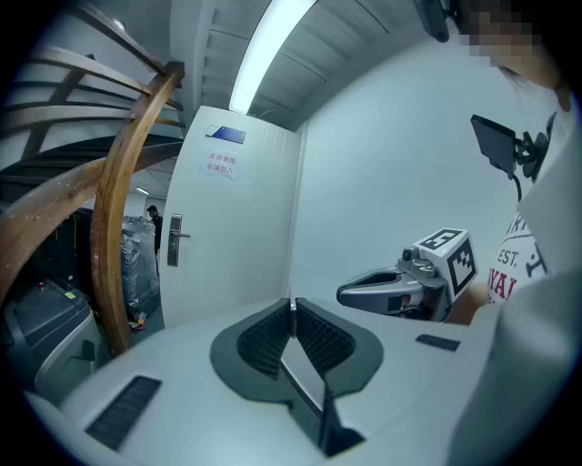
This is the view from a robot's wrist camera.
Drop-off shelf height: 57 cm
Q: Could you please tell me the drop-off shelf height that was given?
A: 57 cm
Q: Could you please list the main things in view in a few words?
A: Door, wooden frame, ceiling light, gripper, marker cube, people
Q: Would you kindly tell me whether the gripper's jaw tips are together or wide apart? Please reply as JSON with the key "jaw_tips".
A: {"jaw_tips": "together"}
Q: Looking at this photo, what's the depth of the white door at 236,227? (Unit: inches) Number only.
A: 36.2
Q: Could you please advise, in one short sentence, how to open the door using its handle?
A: Grip the lever, turn it gently, and then move the door slowly.
